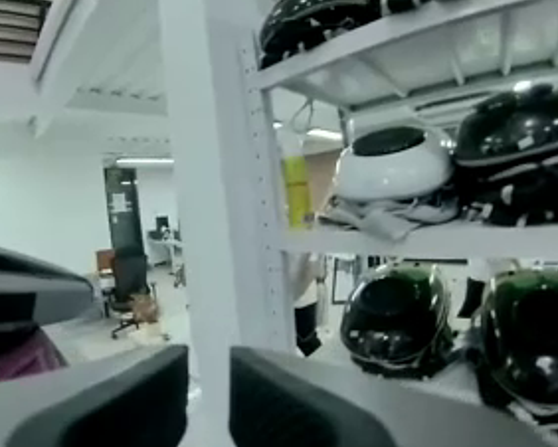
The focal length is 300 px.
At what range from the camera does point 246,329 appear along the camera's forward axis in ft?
2.514

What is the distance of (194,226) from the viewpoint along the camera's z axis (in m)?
0.788

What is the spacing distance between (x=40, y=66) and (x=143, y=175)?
3245mm

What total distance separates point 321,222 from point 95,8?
5.086ft

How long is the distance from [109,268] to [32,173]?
166.4 centimetres

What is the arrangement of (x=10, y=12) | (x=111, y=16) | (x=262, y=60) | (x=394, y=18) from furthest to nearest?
(x=10, y=12), (x=111, y=16), (x=262, y=60), (x=394, y=18)

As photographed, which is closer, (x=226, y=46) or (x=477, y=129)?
(x=477, y=129)

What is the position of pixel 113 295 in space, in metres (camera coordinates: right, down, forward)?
(-2.069, 0.974, 3.408)

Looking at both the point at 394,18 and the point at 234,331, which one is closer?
the point at 394,18

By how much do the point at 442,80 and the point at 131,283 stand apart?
3.759 meters

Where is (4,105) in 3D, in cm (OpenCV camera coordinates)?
(-245.5, -105.5, 186.7)

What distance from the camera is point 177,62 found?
0.741 metres

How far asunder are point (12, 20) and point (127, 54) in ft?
4.863

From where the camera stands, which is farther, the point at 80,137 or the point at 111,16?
the point at 80,137

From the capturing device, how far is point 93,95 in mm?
2457

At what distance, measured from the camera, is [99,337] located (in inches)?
121.50

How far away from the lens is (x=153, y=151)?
189.02 inches

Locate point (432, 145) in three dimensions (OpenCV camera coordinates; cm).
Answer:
(34.1, -16.3, 63.1)

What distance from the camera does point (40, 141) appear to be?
298.0cm

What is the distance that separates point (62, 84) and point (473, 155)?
2.595m

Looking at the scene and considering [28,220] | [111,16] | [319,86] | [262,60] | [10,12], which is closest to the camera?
[262,60]

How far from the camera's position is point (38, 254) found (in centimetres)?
302.5

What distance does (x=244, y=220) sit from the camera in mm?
758
